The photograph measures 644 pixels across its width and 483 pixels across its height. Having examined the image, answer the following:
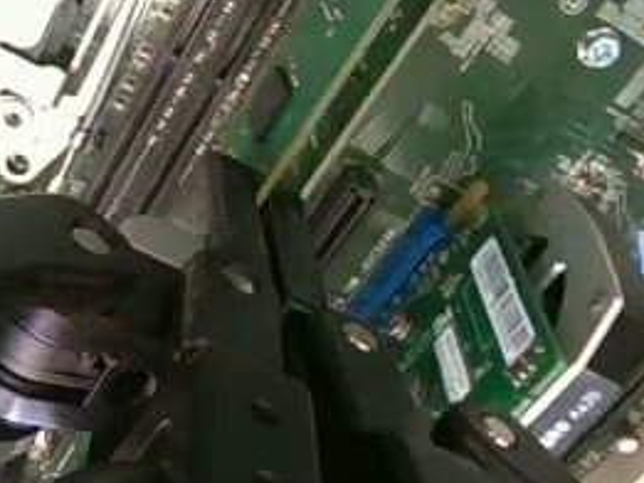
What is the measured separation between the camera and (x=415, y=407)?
0.124m

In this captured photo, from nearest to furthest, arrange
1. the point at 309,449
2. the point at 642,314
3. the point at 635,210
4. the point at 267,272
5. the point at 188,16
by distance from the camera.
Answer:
the point at 309,449, the point at 267,272, the point at 642,314, the point at 188,16, the point at 635,210

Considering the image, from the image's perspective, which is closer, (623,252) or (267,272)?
(267,272)

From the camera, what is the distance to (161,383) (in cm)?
10.5

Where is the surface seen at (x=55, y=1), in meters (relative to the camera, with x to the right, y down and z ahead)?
(-0.053, -0.048, 0.189)

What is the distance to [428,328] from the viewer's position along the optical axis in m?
0.200

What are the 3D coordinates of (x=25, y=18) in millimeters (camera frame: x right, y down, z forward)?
(-59, -45, 190)

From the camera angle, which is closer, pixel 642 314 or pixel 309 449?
pixel 309 449

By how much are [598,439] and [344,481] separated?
0.162 m

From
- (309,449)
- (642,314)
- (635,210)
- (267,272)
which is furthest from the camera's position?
(635,210)

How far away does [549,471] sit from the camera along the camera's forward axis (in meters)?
0.123

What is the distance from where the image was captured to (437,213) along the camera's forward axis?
0.722 ft

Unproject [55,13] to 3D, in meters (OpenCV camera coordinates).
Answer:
(-0.053, -0.046, 0.190)

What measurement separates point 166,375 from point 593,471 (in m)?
0.182

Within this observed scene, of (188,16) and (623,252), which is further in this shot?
(188,16)

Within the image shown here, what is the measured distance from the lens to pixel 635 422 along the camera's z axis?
0.834 ft

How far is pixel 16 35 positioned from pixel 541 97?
109 millimetres

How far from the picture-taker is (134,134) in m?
0.210

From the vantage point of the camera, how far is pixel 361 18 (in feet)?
0.531

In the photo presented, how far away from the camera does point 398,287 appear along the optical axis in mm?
222

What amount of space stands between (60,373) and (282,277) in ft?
0.130

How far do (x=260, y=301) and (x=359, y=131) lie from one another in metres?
0.096
